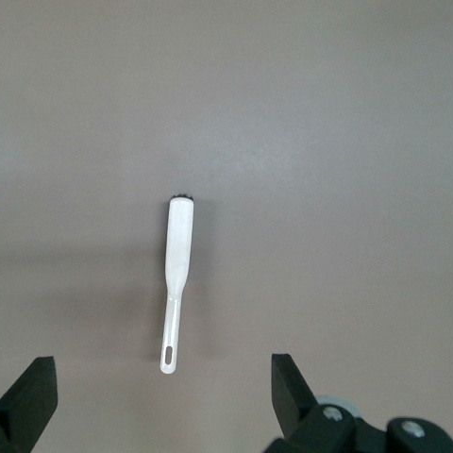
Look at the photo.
[request] How far forward along the gripper's axis does the brush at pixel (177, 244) sit relative to the gripper's fingertips in inches? No need to be exact. Number only.
[reply] 17
